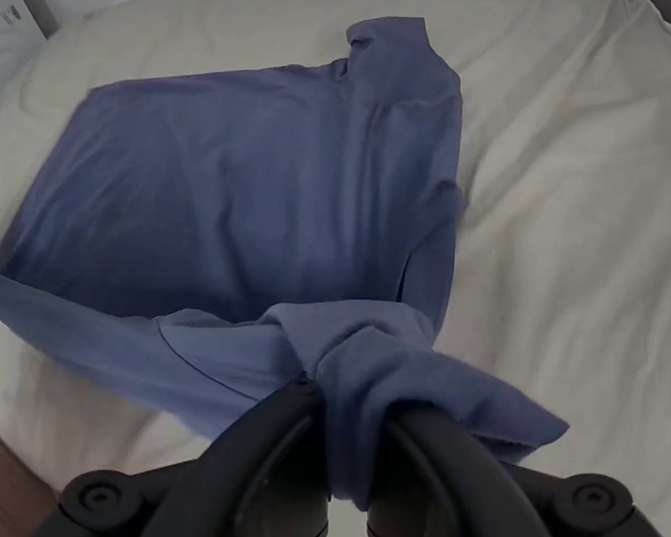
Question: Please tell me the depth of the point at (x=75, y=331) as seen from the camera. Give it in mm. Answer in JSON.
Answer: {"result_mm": 193}

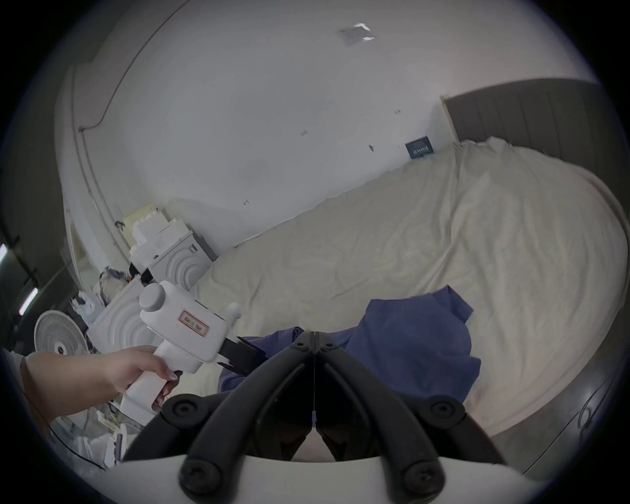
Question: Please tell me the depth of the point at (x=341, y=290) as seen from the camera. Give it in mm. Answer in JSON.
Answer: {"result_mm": 388}

